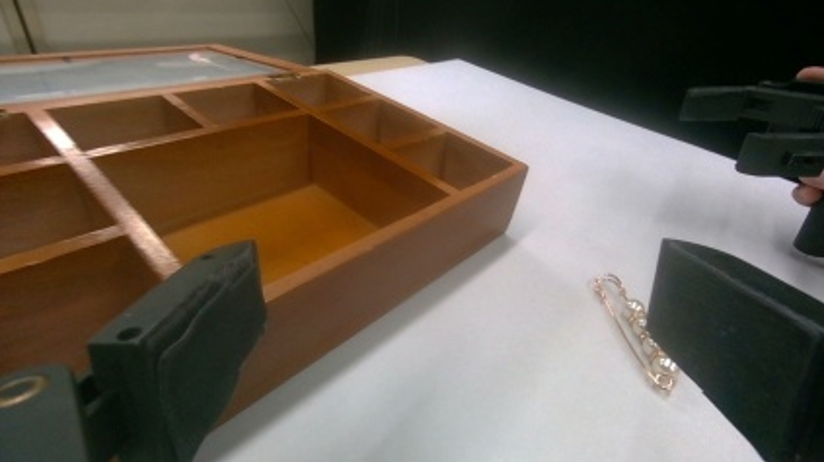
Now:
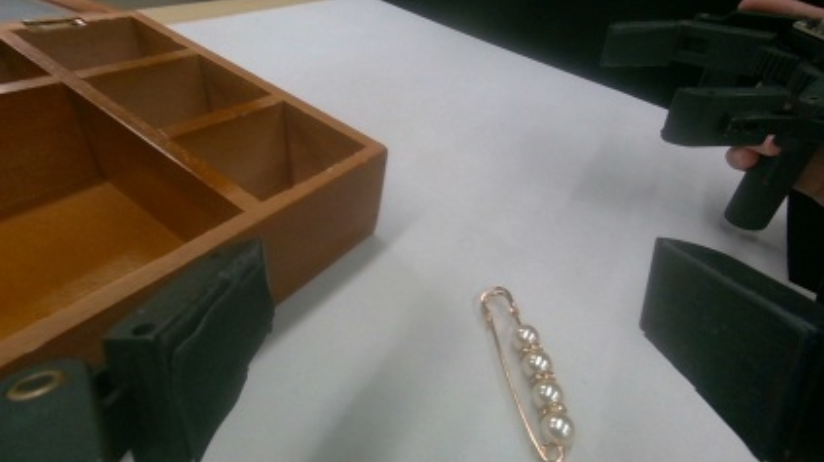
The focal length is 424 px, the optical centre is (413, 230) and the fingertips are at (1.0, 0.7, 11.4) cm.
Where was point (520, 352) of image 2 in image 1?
[629, 318]
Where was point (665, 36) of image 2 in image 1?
[734, 98]
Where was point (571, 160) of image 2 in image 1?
[653, 195]
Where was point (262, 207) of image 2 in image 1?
[460, 194]
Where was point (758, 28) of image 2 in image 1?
[814, 92]
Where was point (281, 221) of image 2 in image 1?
[466, 206]
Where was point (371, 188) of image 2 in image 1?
[514, 195]
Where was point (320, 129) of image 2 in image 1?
[476, 152]
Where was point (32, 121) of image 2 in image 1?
[287, 139]
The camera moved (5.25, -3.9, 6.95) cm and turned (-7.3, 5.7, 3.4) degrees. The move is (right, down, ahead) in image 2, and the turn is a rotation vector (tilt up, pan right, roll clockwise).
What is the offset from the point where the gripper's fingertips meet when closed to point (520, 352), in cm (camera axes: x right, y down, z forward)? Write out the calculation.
In image 1: (629, 318)
Lens distortion: small
With the camera's turn undone = (629, 318) rotated by (7.3, -5.7, -3.4) degrees = (578, 249)
Parallax in y = 249 - 352 = -103 px
Pixels from centre = 249 - 230 = 19 px
Depth = (focal length * move down - pixels from centre * move ahead) / parallax = (424 * (-3.9) - 19 * 6.95) / (-103) = (-1653.6 - 132.05) / (-103) = -1785.65 / (-103) = 17.3 cm
Right of the camera = (x - centre x) * depth / focal length = (520 - 413) * 17.3 / 424 = 4.4 cm
Down from the camera = (y - centre y) * depth / focal length = (352 - 230) * 17.3 / 424 = 5.0 cm
Offset = (right, down, depth) - fingertips = (4.4, 5.0, 17.3) - (1.0, 0.7, 11.4) = (3.4, 4.3, 5.9) cm
Between the fingers? no
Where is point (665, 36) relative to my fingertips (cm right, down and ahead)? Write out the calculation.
In image 1: (734, 98)
Lens distortion: small, but the point shifts too little to triangulate reliably
Depth: about 23.7 cm
Right of the camera: about 14.2 cm
Down from the camera: about -11.0 cm
Offset = (right, down, depth) - fingertips = (14.2, -11.0, 23.7) - (1.0, 0.7, 11.4) = (13.2, -11.7, 12.3) cm
Between the fingers? no
